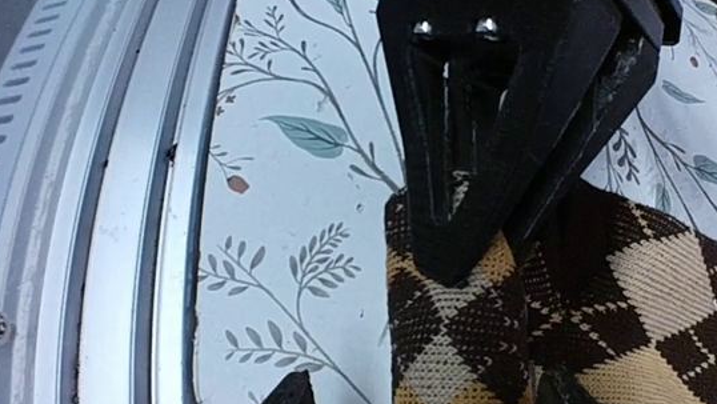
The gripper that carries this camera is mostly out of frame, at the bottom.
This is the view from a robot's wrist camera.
Moving straight along its axis, the tool tip reaches the level of the fabric at pixel column 701, row 342 after 2.2 cm.
The arm's lateral step to align the jaws with the fabric at pixel column 701, row 342 is 9.2 cm right.
